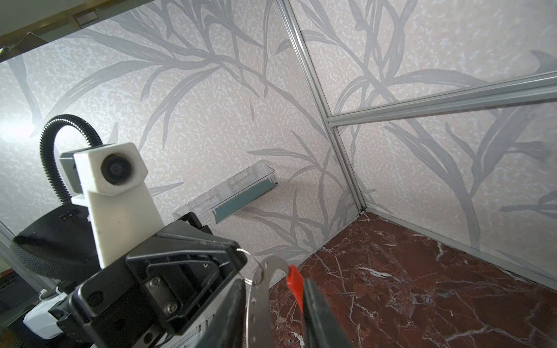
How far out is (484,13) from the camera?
0.31m

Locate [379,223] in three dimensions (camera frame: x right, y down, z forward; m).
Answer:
(0.408, 0.169, 0.735)

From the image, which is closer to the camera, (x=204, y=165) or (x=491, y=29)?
(x=491, y=29)

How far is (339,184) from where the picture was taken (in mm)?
857

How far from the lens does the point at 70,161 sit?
0.430 feet

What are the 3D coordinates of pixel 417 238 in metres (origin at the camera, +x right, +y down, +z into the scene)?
(0.457, 0.184, 0.610)

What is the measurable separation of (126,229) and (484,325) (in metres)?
0.63

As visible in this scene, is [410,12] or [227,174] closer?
[410,12]

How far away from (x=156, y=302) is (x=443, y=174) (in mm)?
646

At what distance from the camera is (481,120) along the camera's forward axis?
1.258ft

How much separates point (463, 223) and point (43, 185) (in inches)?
45.39

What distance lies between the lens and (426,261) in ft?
1.77

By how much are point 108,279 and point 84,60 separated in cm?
68.0

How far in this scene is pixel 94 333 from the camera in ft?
0.40

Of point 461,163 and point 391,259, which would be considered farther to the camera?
point 391,259

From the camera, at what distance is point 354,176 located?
2.748 ft

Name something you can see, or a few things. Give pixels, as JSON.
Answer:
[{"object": "keyring", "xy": [262, 279]}]

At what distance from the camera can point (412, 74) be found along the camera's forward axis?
44.6 cm
